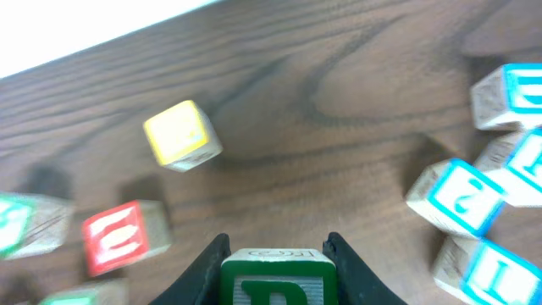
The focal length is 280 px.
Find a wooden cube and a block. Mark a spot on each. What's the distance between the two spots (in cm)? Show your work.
Wooden cube: pixel (506, 93), depth ≈ 15.1 cm
Block: pixel (273, 276), depth ≈ 7.0 cm
Difference across the image ≈ 14.5 cm
Depth difference = 15.1 - 7.0 = 8.1 cm
Total distance = sqrt(difference across the image^2 + depth difference^2) = sqrt(14.5^2 + 8.1^2) = 16.6 cm
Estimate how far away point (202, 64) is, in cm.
20.0
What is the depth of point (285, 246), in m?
0.170
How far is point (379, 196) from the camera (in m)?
0.172
